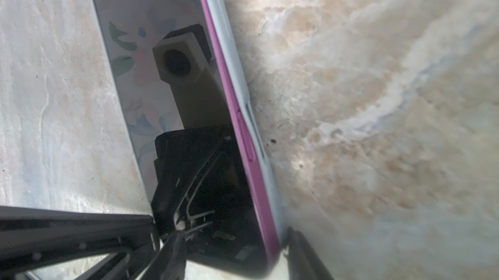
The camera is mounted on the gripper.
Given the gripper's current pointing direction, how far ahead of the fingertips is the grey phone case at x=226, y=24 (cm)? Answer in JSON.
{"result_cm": 3.4}
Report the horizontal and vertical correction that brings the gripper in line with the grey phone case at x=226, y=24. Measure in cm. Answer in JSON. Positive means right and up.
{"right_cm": -0.3, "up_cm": 7.3}
